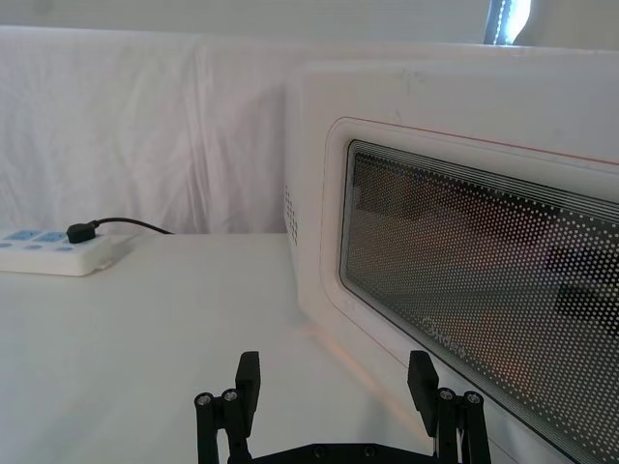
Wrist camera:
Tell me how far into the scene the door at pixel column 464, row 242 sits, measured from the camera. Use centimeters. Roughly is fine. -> 21 centimeters.
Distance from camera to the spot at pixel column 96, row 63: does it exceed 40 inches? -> No.
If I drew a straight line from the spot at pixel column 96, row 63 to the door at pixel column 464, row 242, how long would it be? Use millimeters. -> 606 millimeters.
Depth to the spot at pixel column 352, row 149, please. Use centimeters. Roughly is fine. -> 28 centimeters.
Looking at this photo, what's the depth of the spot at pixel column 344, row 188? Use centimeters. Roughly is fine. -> 30 centimeters.
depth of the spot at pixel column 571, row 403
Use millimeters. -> 170 millimeters.
